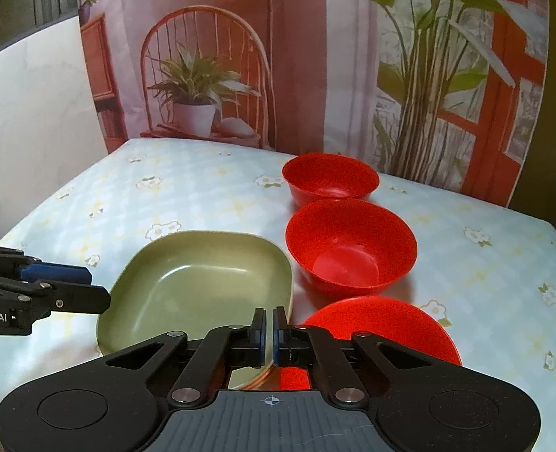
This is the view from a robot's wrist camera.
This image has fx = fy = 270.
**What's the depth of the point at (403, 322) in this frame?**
17.6 cm

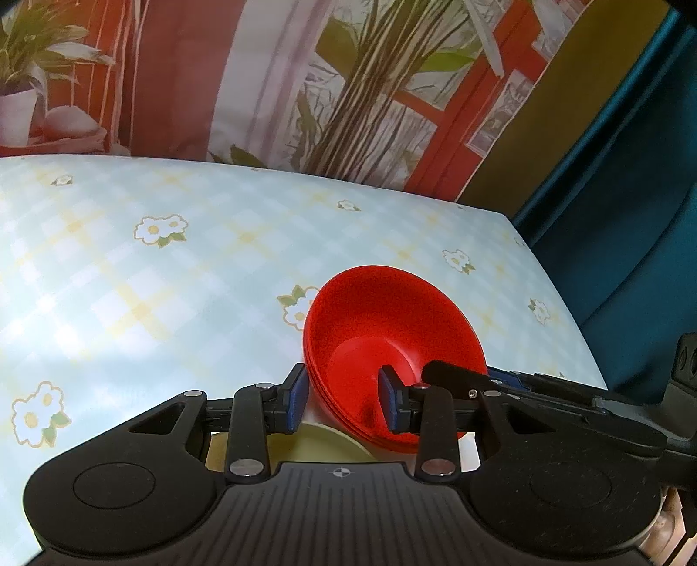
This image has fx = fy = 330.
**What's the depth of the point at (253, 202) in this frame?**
29.8 cm

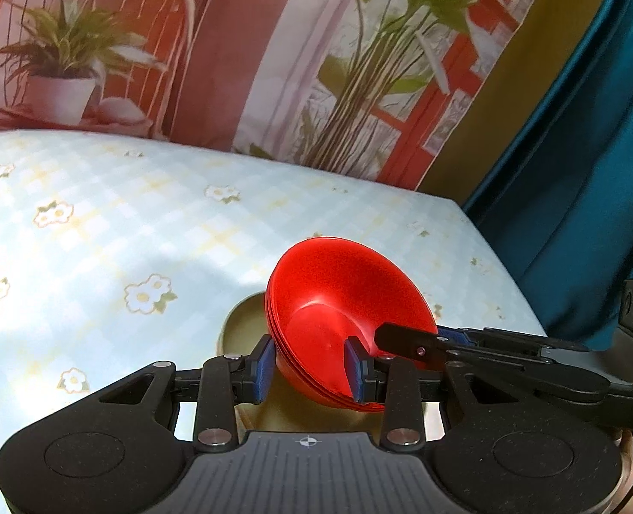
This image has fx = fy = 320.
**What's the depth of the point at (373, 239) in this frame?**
43.7 cm

